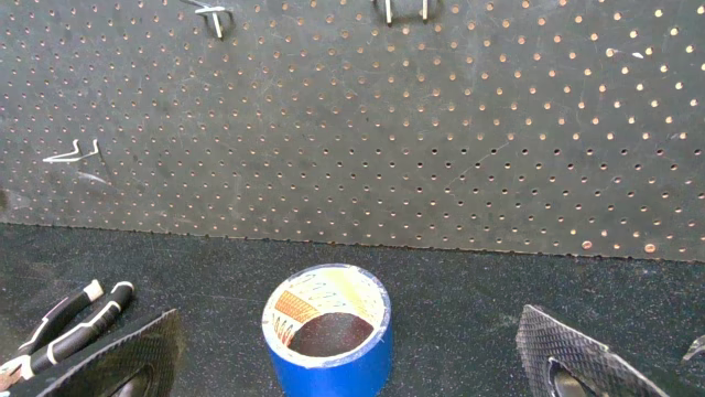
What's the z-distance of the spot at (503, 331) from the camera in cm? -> 28.1
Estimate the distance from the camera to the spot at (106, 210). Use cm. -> 45.1
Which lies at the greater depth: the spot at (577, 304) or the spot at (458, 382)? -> spot at (577, 304)
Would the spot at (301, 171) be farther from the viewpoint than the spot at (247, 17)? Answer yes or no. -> Yes
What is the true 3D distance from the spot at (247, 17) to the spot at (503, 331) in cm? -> 34.1
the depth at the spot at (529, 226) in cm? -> 34.4
